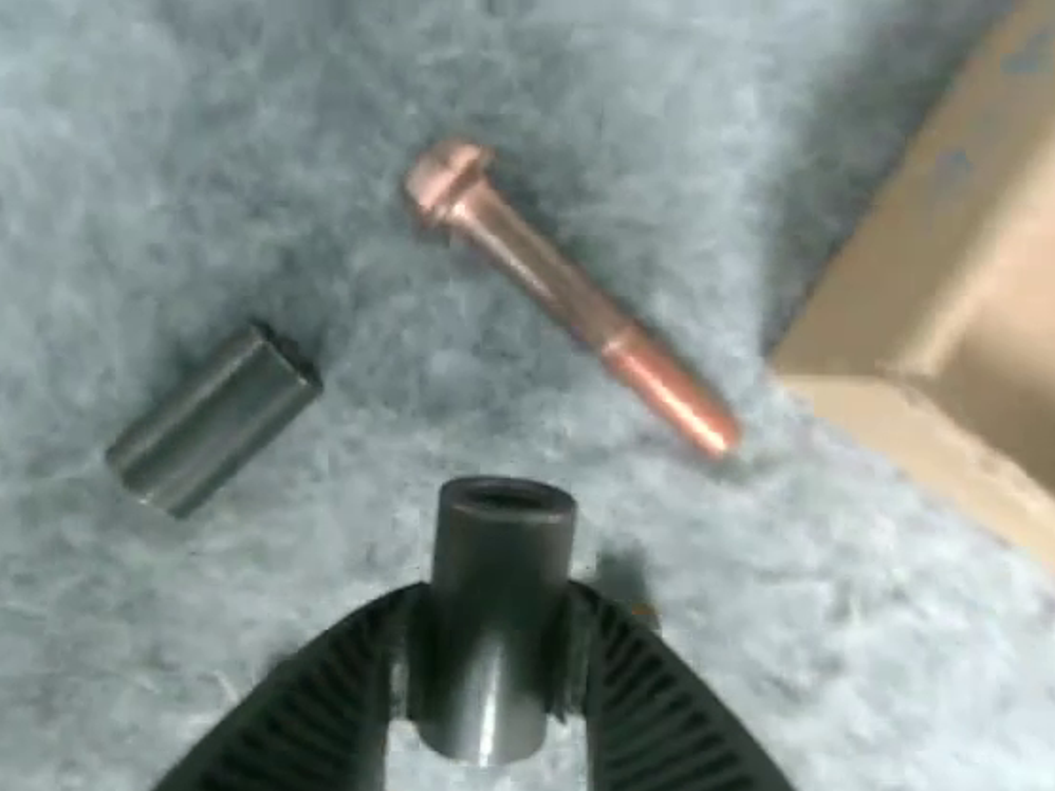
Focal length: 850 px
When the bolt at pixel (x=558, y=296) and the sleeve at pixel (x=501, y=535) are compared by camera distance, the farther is the bolt.
